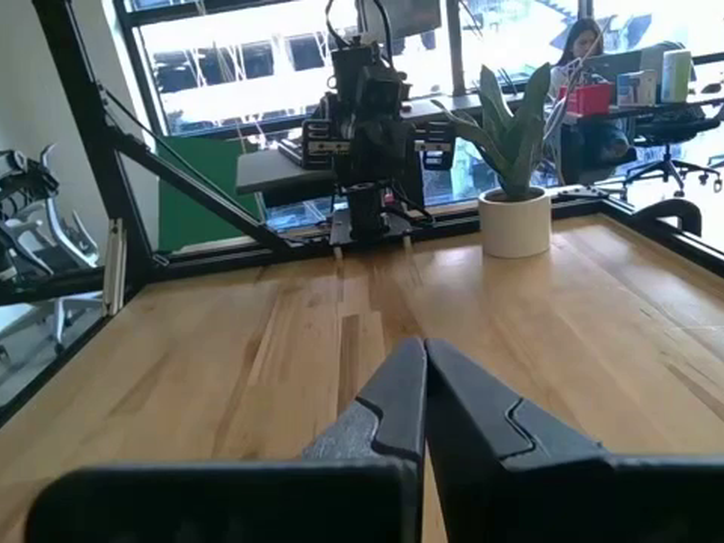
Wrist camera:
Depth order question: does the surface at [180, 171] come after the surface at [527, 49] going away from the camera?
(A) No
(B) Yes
A

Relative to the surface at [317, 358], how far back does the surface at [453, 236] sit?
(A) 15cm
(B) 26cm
B

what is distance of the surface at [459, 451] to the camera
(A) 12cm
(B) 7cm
B

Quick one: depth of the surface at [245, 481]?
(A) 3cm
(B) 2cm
A

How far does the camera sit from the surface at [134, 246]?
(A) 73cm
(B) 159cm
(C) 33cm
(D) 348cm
A

